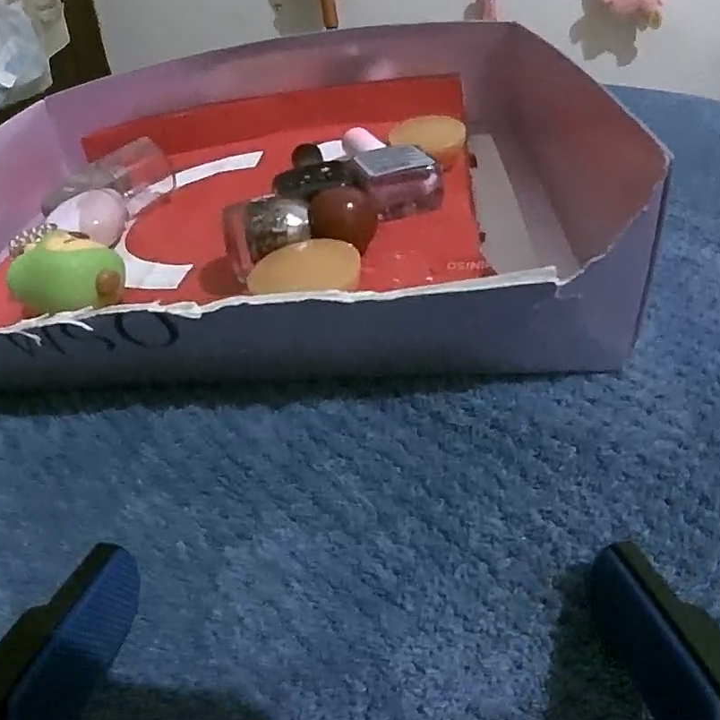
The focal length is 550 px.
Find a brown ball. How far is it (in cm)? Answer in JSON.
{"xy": [343, 215], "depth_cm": 18.9}
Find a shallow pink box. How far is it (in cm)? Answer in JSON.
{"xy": [572, 179], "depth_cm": 18.8}
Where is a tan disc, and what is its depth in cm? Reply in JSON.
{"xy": [323, 263], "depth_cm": 17.4}
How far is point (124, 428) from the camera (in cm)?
15.9
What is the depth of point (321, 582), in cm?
11.9
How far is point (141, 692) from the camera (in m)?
0.102
